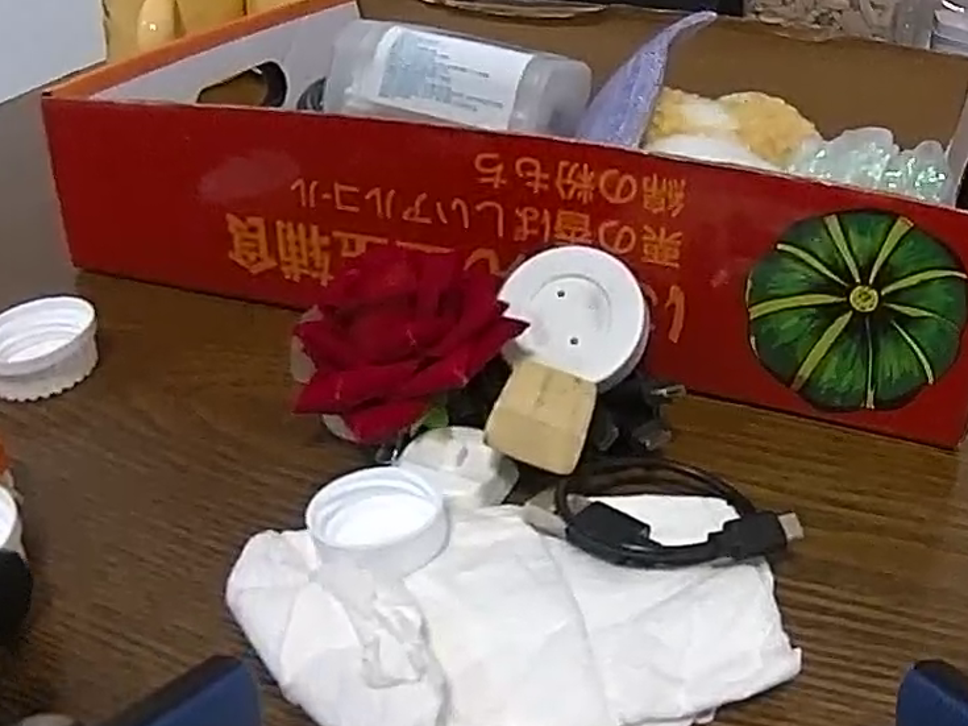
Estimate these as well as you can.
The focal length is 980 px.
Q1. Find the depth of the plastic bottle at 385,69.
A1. Close to 32.4 centimeters.

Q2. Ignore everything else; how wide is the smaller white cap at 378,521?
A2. roughly 3.1 centimeters

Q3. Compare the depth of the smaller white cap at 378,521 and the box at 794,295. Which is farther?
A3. That's the box.

